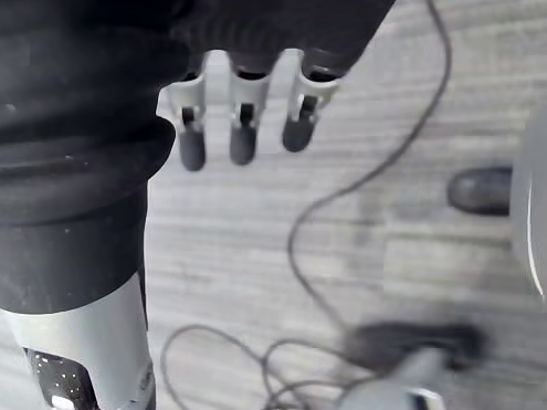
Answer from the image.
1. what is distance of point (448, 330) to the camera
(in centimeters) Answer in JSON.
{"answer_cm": 60.5}
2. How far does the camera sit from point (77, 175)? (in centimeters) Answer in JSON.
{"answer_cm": 5.1}
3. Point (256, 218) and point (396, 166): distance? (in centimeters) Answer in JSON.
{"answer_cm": 28.0}
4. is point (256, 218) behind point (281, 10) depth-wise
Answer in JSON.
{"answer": true}
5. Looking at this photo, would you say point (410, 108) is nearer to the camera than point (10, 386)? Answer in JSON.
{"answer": true}
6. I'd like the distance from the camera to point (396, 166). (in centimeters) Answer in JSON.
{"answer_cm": 61.0}
